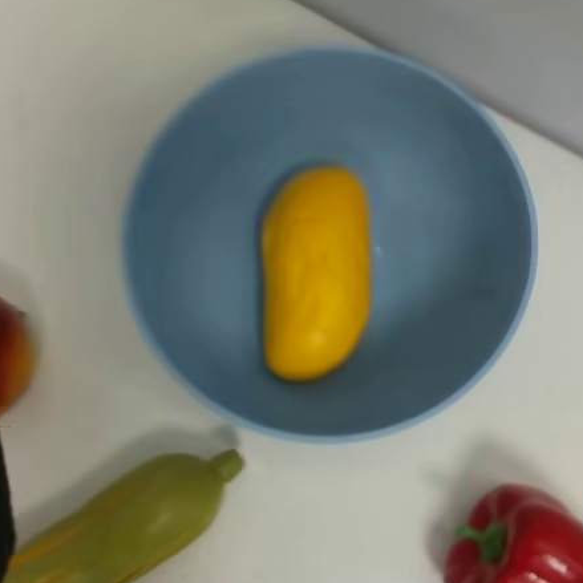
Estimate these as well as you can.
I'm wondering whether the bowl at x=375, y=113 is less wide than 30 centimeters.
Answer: Yes
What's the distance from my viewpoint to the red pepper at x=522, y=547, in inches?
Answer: I'd say 13.8 inches.
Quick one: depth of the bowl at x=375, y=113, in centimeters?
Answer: The camera is 42.3 centimeters from the bowl at x=375, y=113.
